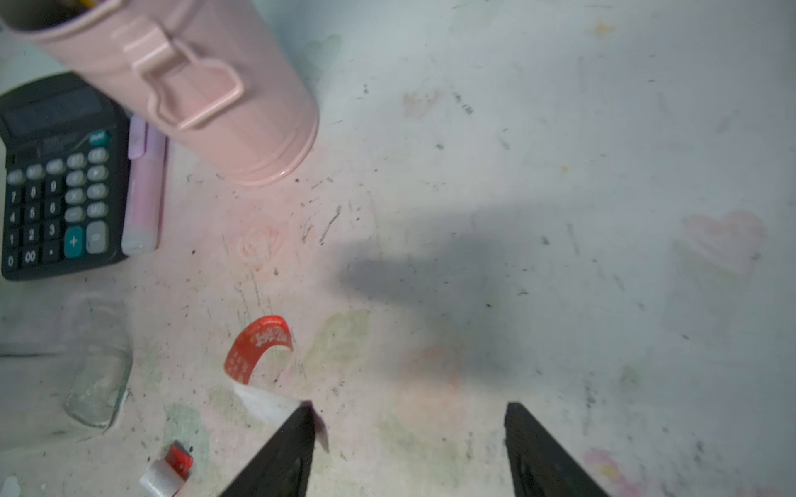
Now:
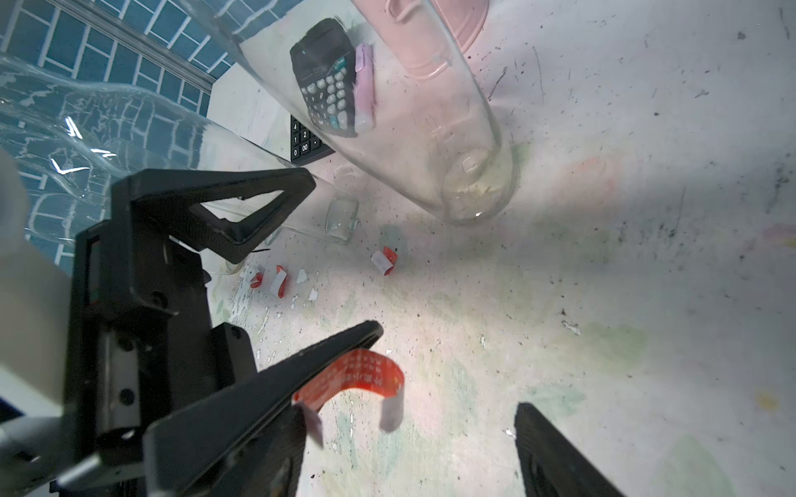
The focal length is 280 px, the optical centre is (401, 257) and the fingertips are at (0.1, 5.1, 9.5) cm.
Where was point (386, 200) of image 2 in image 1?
[178, 362]
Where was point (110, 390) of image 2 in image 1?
out of view
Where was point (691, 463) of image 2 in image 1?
out of view
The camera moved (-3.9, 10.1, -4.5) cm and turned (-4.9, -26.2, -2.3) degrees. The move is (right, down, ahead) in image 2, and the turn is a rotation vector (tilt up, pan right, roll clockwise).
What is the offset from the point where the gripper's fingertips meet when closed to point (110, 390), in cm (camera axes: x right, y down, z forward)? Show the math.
In image 1: out of view, so can't triangulate
Estimated depth ~ 9.1 cm
Right of the camera ~ -9.5 cm
Down from the camera ~ 4.0 cm
From the fingertips = (right, down, depth) - fingertips = (-9.5, 4.0, 9.1) - (0.1, 5.1, 9.5) = (-9.6, -1.1, -0.4) cm
Between the fingers? no
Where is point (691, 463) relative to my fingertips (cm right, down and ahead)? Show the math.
In image 1: out of view, so can't triangulate
Estimated depth ~ 14.0 cm
Right of the camera ~ 14.6 cm
Down from the camera ~ 9.7 cm
From the fingertips = (right, down, depth) - fingertips = (14.6, 9.7, 14.0) - (0.1, 5.1, 9.5) = (14.5, 4.6, 4.5) cm
Between the fingers? no
